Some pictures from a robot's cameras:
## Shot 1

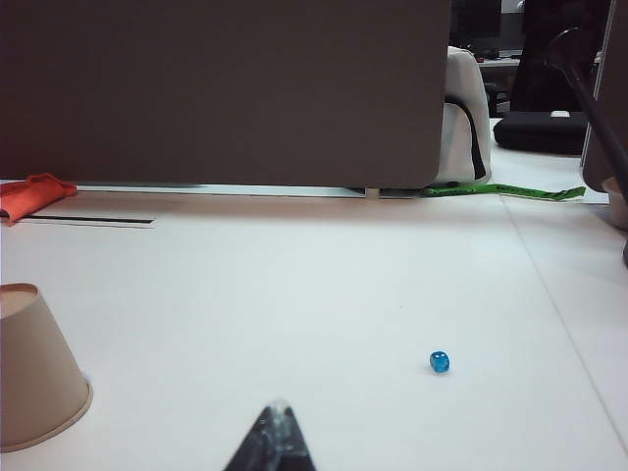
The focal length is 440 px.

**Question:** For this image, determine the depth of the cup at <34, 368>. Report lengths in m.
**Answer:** around 0.294 metres

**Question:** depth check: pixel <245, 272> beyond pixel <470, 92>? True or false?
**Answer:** false

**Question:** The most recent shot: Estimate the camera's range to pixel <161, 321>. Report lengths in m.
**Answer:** around 0.429 metres

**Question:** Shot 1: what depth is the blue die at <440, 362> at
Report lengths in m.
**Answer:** around 0.347 metres

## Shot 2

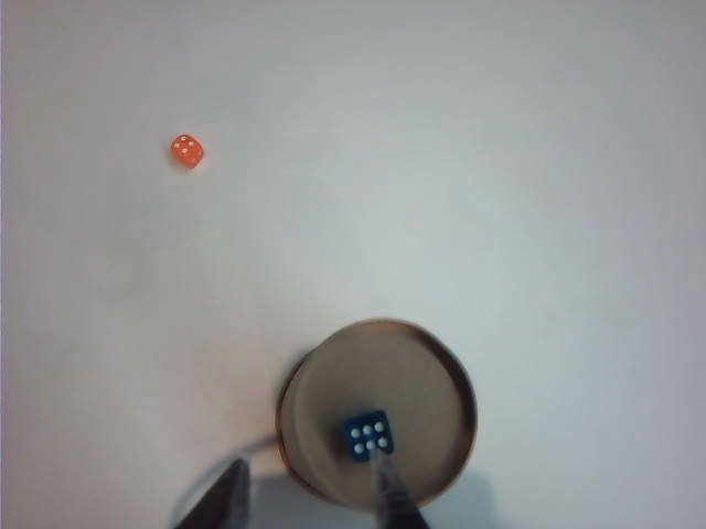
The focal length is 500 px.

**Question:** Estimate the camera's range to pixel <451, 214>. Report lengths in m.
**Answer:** around 0.262 metres

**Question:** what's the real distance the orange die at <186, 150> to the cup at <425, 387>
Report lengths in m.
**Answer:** around 0.174 metres

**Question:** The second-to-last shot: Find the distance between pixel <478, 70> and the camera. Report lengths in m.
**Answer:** around 0.680 metres

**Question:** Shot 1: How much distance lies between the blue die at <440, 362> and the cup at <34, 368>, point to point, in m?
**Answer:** around 0.286 metres

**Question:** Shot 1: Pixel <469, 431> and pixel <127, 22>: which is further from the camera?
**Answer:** pixel <127, 22>

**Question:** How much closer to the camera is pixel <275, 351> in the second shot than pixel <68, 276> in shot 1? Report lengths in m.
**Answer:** 0.288 metres

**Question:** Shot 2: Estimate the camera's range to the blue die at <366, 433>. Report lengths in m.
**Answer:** around 0.133 metres

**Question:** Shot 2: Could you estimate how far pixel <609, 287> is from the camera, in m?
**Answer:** around 0.256 metres

